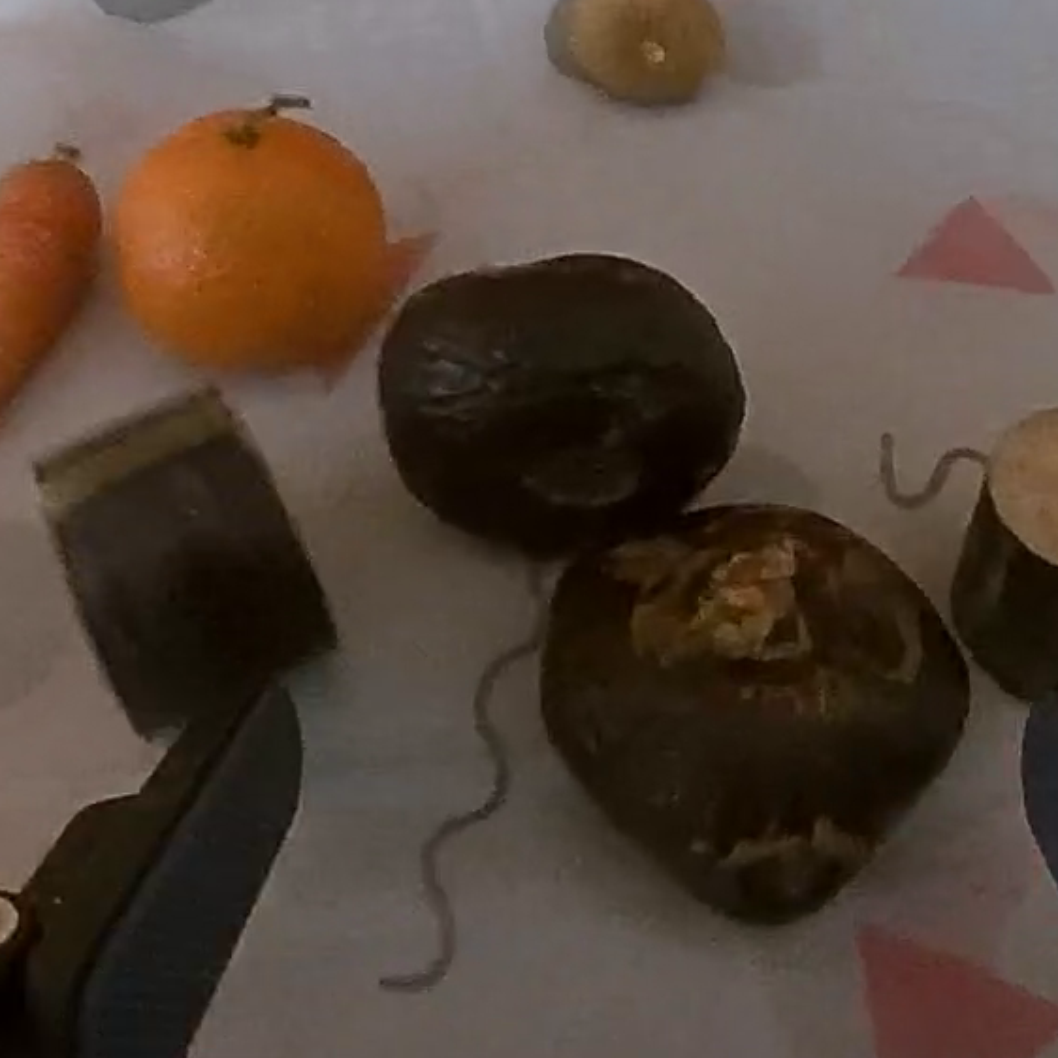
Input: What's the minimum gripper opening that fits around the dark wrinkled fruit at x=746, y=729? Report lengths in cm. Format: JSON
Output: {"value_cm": 4.5}
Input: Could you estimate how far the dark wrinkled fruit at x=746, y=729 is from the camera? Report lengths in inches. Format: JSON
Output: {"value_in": 4.4}
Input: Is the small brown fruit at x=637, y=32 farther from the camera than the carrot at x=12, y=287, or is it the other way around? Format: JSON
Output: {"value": "small brown fruit"}
